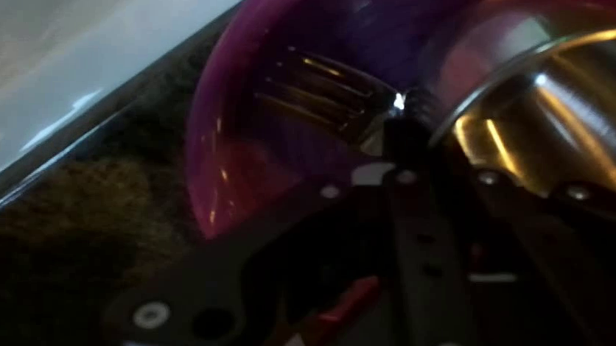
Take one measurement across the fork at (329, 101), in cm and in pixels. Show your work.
Physical size ≈ 2.4 cm
Endpoints: (318, 125), (347, 65)
Size in the image = √((347 − 318)² + (125 − 65)²) = 67 px
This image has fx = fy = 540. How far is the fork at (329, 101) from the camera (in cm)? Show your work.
Distance from the camera = focal length × physical size / size in the image = 540 × 2.4 / 67 = 19.3 cm
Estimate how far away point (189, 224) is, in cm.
21.6
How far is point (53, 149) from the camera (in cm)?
19.7
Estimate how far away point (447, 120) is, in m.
0.143
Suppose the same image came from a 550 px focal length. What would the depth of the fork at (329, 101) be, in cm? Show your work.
Distance from the camera = focal length × physical size / size in the image = 550 × 2.4 / 67 = 19.7 cm
